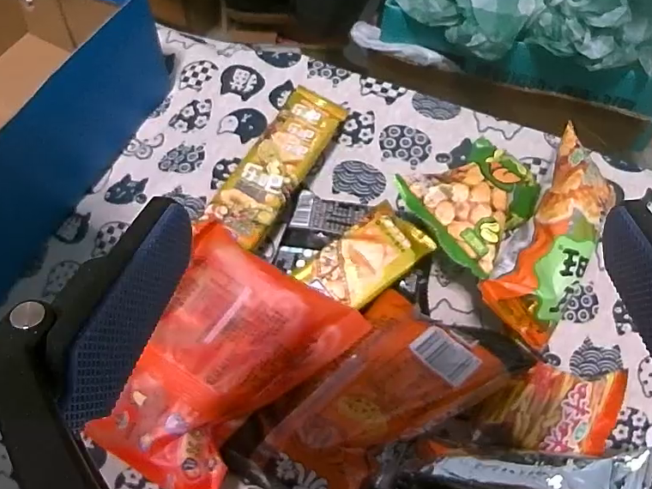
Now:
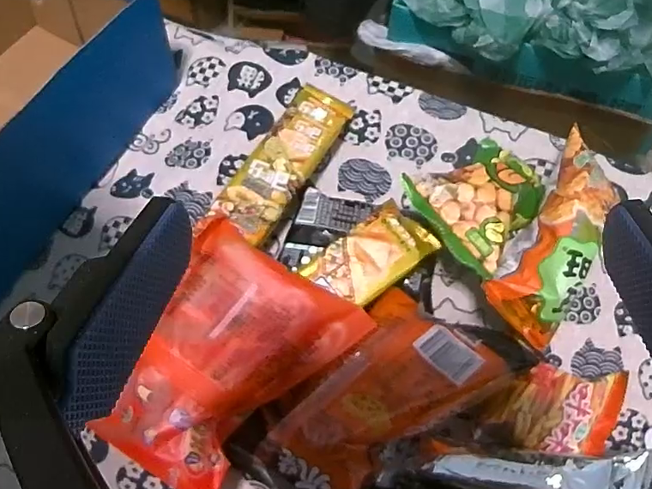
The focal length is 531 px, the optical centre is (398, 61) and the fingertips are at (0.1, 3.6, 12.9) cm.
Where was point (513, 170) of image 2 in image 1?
[507, 169]
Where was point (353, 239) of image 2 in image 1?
[348, 241]
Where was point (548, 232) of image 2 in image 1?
[544, 231]
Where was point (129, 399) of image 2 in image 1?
[125, 404]
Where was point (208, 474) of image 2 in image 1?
[205, 480]
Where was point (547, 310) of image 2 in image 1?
[544, 310]
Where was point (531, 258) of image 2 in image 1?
[527, 257]
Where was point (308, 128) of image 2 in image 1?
[301, 130]
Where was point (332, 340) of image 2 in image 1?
[327, 343]
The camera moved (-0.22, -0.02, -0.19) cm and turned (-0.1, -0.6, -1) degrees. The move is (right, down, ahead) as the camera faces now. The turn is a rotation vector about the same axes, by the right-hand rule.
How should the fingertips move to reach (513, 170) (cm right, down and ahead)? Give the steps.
Match in image 1: (507, 169)
Lens distortion: small
Without the rotation = (507, 169) rotated by (0.1, 0.6, 1) degrees = (511, 170)
Shift in x = 511 − 513 = -2 px, too small to triangulate
Estimated depth ≈ 33.3 cm
Right of the camera ≈ 7.4 cm
Down from the camera ≈ 7.0 cm
From the fingertips = (right, down, depth) − fingertips = (7.4, 7.0, 33.3) − (0.1, 3.6, 12.9) = (7.3, 3.4, 20.4) cm
Between the fingers? no
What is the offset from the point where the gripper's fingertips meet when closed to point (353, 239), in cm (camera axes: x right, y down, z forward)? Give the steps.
Match in image 1: (348, 241)
Lens distortion: small
Without the rotation = (348, 241) rotated by (0.1, 0.6, 1) degrees = (351, 239)
Shift in x = 351 − 353 = -2 px, too small to triangulate
Estimated depth ≈ 29.8 cm
Right of the camera ≈ -2.6 cm
Down from the camera ≈ 10.4 cm
From the fingertips = (right, down, depth) − fingertips = (-2.6, 10.4, 29.8) − (0.1, 3.6, 12.9) = (-2.7, 6.8, 16.9) cm
Between the fingers? no
